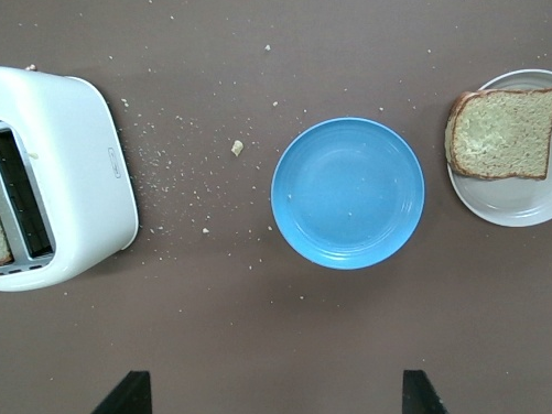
In the image from the wrist camera, what shift lines the gripper up on the blue plate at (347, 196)? [inches]
Answer:
2.6 inches right, then 2.2 inches up
The toaster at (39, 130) sideways from the fingers: how far? [inches]
Answer:
9.6 inches left
Approach-axis distance from fingertips to the toaster, please. [inches]
Answer:
9.8 inches
For pointing straight at the toaster, is the needed shift up or down in the camera frame?
Answer:
Up
fingertips to the blue plate, forward component along the tool axis only? [inches]
Answer:
16.2 inches
